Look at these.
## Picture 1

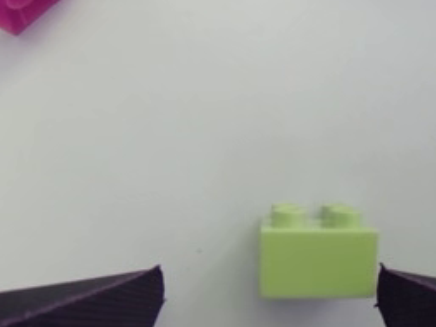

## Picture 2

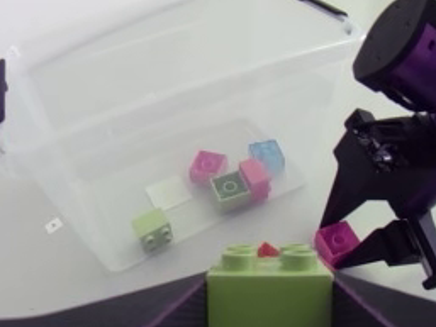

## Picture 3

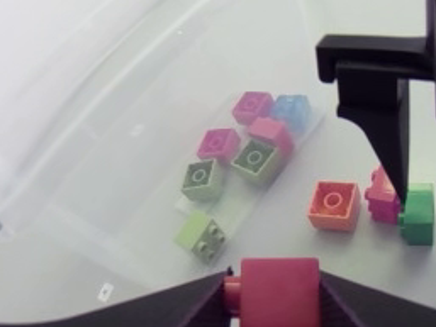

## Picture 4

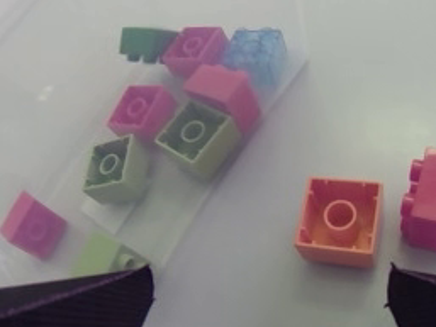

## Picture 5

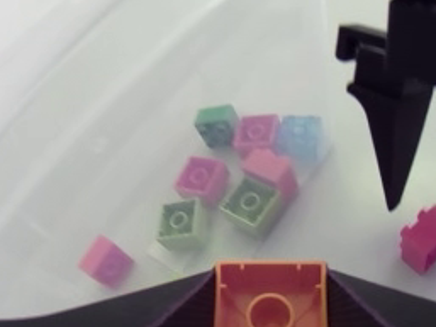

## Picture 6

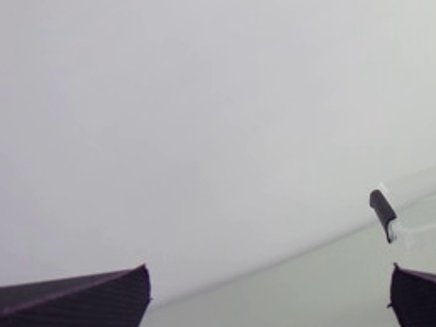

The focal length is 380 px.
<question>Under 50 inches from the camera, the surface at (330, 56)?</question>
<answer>Yes</answer>
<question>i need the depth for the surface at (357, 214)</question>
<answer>The z-distance from the camera to the surface at (357, 214) is 31.1 inches.</answer>
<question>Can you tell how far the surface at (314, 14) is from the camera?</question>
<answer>The depth of the surface at (314, 14) is 29.6 inches.</answer>
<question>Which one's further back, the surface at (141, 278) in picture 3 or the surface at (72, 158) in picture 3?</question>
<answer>Between the surface at (141, 278) in picture 3 and the surface at (72, 158) in picture 3, the object deeper in the scene is the surface at (141, 278) in picture 3.</answer>
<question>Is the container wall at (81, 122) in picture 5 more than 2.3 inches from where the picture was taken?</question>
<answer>Yes</answer>
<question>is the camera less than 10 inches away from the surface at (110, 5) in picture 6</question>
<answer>No</answer>
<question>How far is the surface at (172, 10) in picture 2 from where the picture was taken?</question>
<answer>The camera sees the surface at (172, 10) in picture 2 at a depth of 14.6 inches.</answer>
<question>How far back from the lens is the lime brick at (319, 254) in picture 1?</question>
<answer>The lime brick at (319, 254) in picture 1 appears at a camera distance of 3.7 inches.</answer>
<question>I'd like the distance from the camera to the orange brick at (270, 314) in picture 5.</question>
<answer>From the lens, the orange brick at (270, 314) in picture 5 is about 3.8 inches away.</answer>
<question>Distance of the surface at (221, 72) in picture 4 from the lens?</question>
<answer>The surface at (221, 72) in picture 4 lies at roughly 6.8 inches from the camera.</answer>
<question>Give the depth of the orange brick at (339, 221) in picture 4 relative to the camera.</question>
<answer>Along the camera's viewing axis, the orange brick at (339, 221) in picture 4 is 6.0 inches out.</answer>
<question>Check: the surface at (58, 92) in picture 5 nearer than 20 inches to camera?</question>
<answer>Yes</answer>
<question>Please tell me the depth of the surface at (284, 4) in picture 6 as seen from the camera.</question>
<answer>Looking through the camera, the surface at (284, 4) in picture 6 is about 29.6 inches away.</answer>
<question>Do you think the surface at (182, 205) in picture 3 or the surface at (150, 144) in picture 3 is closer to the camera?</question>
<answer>Between the surface at (182, 205) in picture 3 and the surface at (150, 144) in picture 3, the lens is nearest to the surface at (150, 144) in picture 3.</answer>
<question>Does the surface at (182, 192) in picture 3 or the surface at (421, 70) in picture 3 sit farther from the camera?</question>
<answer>Between the surface at (182, 192) in picture 3 and the surface at (421, 70) in picture 3, the greater distance from the camera belongs to the surface at (182, 192) in picture 3.</answer>
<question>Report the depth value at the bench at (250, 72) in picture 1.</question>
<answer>From the lens, the bench at (250, 72) in picture 1 is about 5.1 inches away.</answer>
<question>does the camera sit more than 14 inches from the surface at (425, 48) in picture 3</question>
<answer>No</answer>
